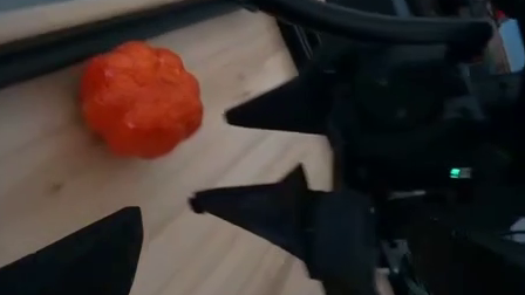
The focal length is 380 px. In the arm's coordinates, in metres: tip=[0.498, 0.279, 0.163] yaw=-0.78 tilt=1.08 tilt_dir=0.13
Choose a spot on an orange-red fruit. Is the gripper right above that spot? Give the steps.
Orange-red fruit: at (142, 108)
Going straight down, the gripper lands at: (38, 274)
Offset right in the picture ≈ 0.015 m
Offset up in the picture ≈ 0.091 m
Picture right, in the arm's axes = (cos(yaw), sin(yaw)) = (cos(-0.78), sin(-0.78)) = (0.711, -0.703)
Picture up, in the arm's axes = (-sin(yaw), cos(yaw)) = (0.703, 0.711)
Move = offset right × picture right + offset up × picture up = 0.015 × (0.711, -0.703) + 0.091 × (0.703, 0.711) = (0.075, 0.054) m
Target = tip + move = (0.498, 0.279) + (0.075, 0.054) = (0.573, 0.333) m
Length of the move = √(0.075² + 0.054²) = 0.092 m
Lined up (within 0.02 m)? 0.092 ≥ 0.02, so no
